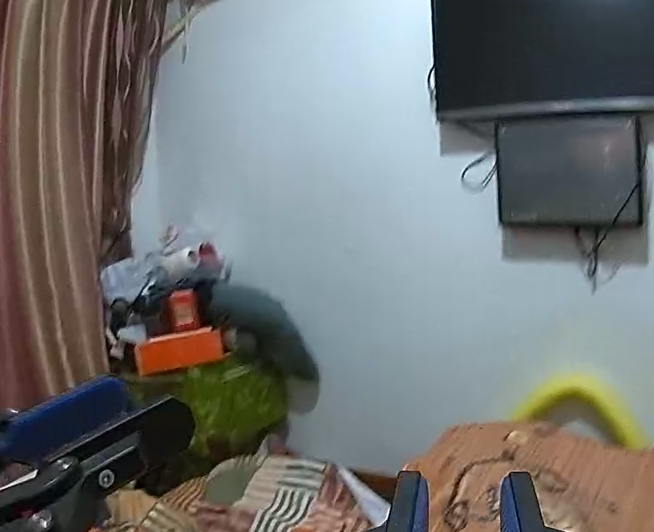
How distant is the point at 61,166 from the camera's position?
1859 millimetres

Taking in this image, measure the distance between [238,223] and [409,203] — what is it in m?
0.722

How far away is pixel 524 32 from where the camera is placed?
1333mm

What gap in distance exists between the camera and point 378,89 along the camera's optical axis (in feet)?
5.535

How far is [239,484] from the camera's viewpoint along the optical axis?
3.975ft

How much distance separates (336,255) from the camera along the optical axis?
1825 mm

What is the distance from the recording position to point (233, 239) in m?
2.090

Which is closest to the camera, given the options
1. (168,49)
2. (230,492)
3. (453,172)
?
(230,492)

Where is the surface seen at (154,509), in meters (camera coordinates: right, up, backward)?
(-0.398, -0.499, -1.048)

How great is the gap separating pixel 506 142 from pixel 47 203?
1579mm

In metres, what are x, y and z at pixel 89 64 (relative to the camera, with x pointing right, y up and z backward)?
(-1.023, 0.857, -1.995)

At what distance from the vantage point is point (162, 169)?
91.39 inches

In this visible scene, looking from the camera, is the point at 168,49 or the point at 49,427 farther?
the point at 168,49

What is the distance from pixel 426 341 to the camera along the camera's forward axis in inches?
65.33

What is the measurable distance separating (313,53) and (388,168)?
1.753 ft

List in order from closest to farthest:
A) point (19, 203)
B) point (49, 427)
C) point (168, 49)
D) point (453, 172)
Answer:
1. point (49, 427)
2. point (453, 172)
3. point (19, 203)
4. point (168, 49)

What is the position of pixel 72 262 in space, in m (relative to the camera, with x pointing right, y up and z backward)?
(-0.954, 0.048, -1.851)

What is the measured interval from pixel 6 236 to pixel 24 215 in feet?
0.328

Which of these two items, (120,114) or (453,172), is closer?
(453,172)

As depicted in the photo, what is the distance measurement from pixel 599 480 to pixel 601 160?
2.824ft

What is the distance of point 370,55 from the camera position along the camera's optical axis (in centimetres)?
169.5

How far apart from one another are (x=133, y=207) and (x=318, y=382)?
3.701ft

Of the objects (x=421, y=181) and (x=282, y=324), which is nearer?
(x=421, y=181)
